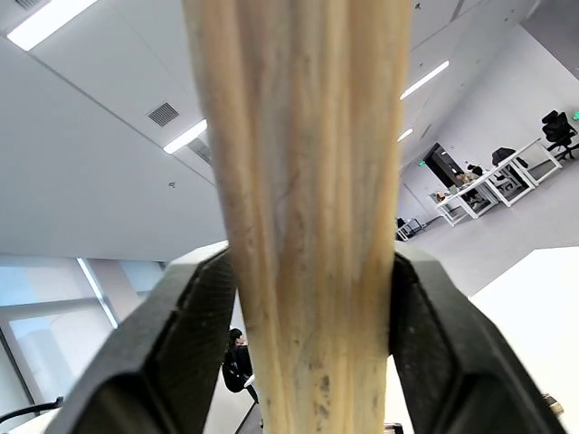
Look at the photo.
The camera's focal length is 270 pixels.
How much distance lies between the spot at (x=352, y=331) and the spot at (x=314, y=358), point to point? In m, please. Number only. 0.014
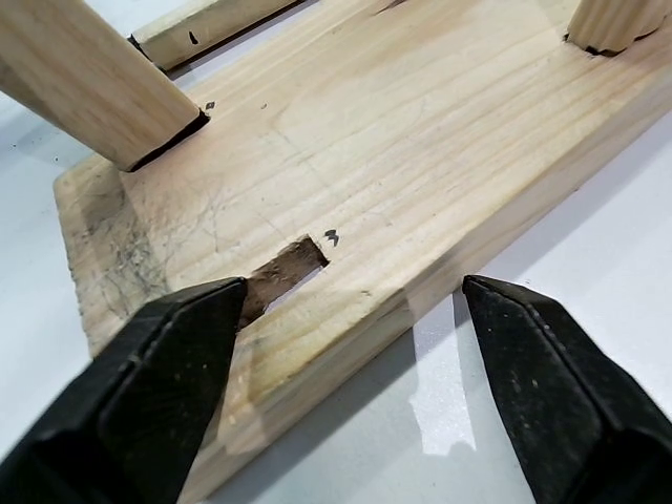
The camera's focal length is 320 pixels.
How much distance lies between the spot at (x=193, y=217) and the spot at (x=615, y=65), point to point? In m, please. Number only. 0.158
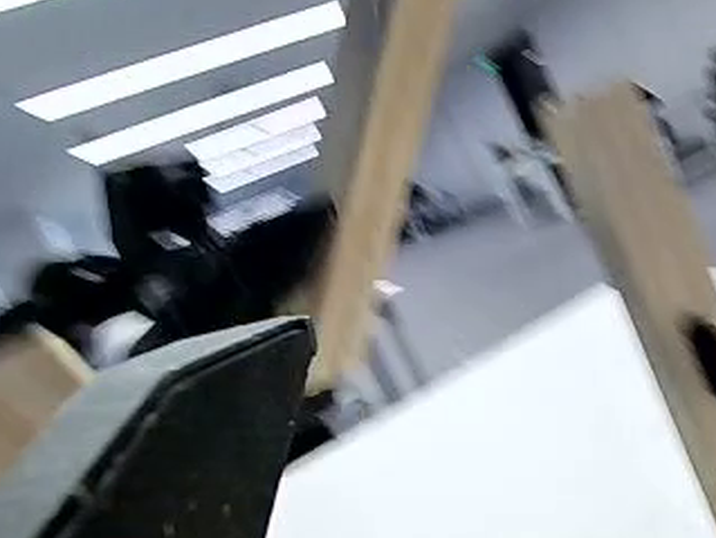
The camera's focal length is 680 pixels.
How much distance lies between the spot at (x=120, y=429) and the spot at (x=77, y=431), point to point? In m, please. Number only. 0.005
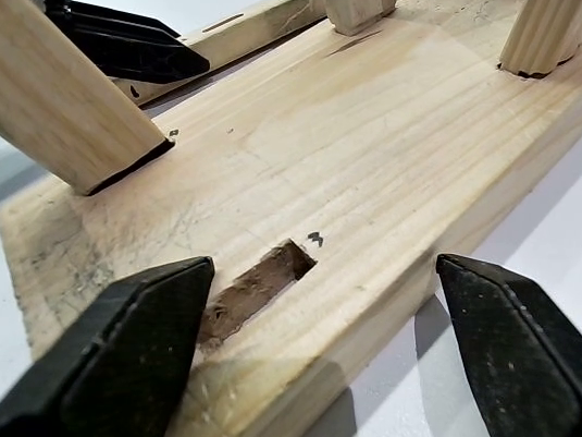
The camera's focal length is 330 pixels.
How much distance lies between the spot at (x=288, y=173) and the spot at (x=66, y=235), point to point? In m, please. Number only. 0.085
